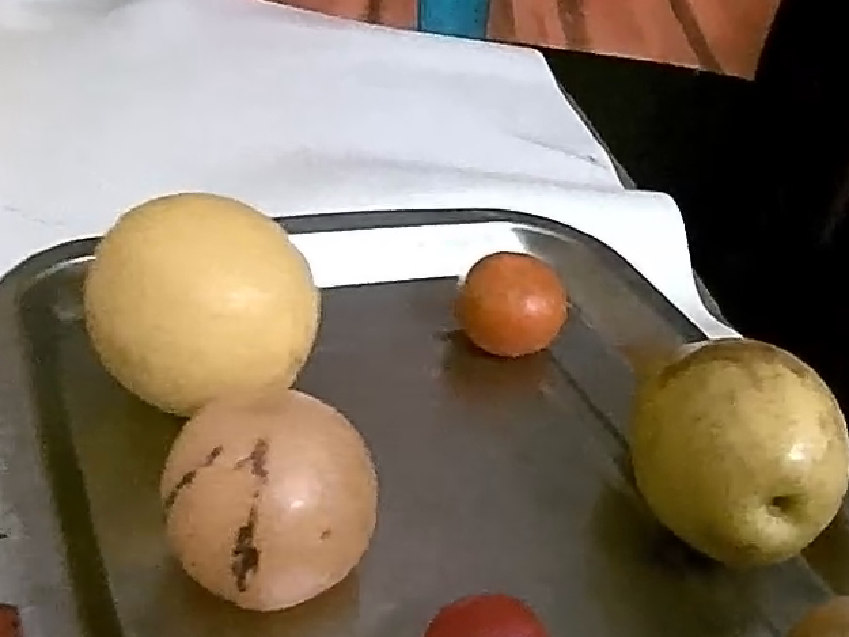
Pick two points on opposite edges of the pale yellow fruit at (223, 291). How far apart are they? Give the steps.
Real span: about 5.5 cm
Opposite edges: (89, 332), (307, 267)
Span in pixels = sqrt((307 - 89)^2 + (332 - 267)^2) = 227 px
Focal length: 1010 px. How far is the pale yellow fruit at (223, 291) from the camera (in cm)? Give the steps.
Distance from the camera = focal length * real span / span in pixels = 1010 * 5.5 / 227 = 24.5 cm
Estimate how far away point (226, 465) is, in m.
0.193
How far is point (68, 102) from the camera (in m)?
0.388
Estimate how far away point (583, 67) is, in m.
0.896
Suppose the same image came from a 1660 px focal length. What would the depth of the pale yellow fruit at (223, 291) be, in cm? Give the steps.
Distance from the camera = focal length * real span / span in pixels = 1660 * 5.5 / 227 = 40.2 cm
